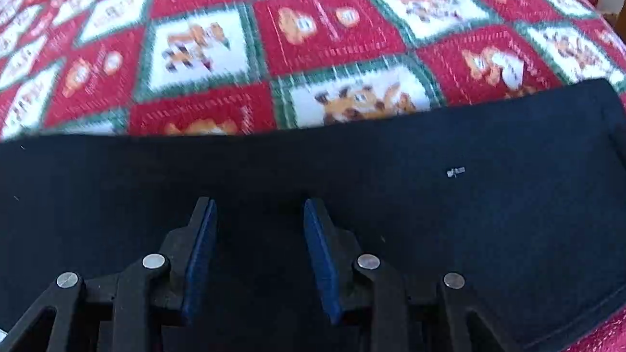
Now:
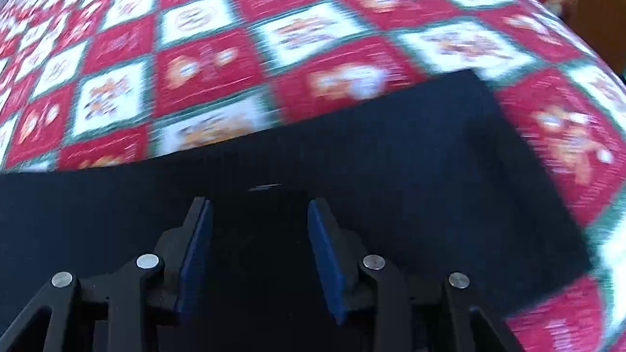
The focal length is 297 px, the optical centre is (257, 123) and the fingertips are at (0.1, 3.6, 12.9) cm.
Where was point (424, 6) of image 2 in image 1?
[530, 3]
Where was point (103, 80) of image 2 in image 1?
[183, 26]
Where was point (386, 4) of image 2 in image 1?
out of view
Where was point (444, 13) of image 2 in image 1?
[548, 14]
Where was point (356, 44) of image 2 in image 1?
[488, 29]
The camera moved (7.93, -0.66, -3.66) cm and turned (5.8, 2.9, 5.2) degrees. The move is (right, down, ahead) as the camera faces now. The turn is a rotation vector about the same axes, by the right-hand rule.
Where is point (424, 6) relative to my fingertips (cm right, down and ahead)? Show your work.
Match in image 1: (530, 3)
Lens distortion: too large to triangulate
Estimated depth ≈ 23.2 cm
Right of the camera ≈ 15.8 cm
Down from the camera ≈ -11.0 cm
Offset = (right, down, depth) − fingertips = (15.8, -11.0, 23.2) − (0.1, 3.6, 12.9) = (15.7, -14.6, 10.3) cm
Between the fingers? no
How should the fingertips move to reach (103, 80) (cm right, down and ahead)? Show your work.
Match in image 1: (183, 26)
Lens distortion: too large to triangulate
Estimated depth ≈ 27.5 cm
Right of the camera ≈ -15.9 cm
Down from the camera ≈ -4.4 cm
Offset = (right, down, depth) − fingertips = (-15.9, -4.4, 27.5) − (0.1, 3.6, 12.9) = (-16.0, -8.0, 14.6) cm
Between the fingers? no
